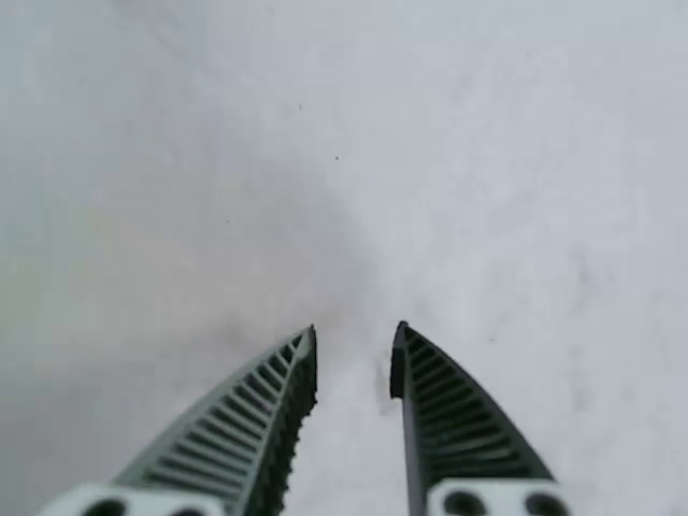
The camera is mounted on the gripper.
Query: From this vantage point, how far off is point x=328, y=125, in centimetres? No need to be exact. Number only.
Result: 15
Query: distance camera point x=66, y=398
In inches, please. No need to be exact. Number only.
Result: 6
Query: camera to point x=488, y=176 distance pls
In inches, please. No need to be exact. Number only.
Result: 6
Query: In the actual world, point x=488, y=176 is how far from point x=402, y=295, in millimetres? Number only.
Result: 45
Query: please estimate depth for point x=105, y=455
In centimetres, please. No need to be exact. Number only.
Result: 14
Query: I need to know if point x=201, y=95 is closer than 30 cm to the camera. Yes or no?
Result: yes
